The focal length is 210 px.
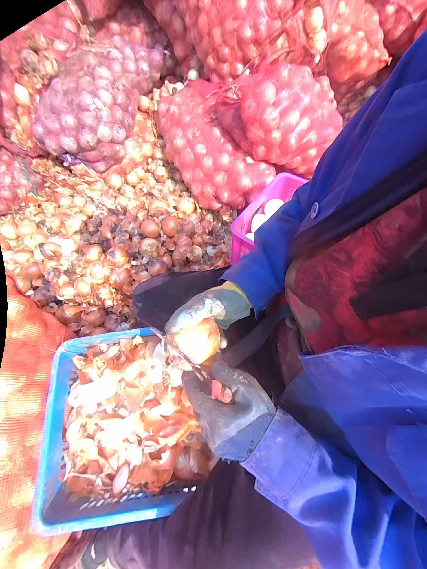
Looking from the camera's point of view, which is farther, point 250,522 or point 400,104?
point 250,522

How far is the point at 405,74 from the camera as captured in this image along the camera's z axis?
0.172 meters

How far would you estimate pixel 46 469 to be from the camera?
414 millimetres

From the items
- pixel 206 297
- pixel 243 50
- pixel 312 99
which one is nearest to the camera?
pixel 206 297

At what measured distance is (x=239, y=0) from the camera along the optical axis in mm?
913

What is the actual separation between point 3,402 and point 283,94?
1184 mm

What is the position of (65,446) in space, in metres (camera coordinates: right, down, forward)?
(-0.334, 0.366, 0.476)

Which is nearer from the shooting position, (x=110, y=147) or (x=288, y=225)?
(x=288, y=225)

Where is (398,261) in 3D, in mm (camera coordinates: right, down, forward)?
(150, -19, 170)

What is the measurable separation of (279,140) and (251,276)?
2.543 ft

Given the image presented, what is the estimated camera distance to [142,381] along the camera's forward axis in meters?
0.470

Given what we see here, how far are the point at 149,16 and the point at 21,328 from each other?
1.268 metres

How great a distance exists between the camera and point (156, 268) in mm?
781

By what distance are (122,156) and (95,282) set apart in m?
0.568

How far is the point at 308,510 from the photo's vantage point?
0.696ft

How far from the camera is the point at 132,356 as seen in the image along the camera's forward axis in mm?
506

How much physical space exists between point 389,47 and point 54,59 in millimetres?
1918

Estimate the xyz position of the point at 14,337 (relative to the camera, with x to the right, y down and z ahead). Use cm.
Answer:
(-44.1, 11.7, 46.7)

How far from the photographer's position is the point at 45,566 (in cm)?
45.0

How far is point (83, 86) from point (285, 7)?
0.984 metres

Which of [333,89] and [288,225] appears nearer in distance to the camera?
[288,225]

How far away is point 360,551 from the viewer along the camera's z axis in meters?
0.184

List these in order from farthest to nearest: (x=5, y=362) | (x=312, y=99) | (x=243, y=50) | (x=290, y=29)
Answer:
(x=290, y=29) > (x=243, y=50) > (x=312, y=99) > (x=5, y=362)
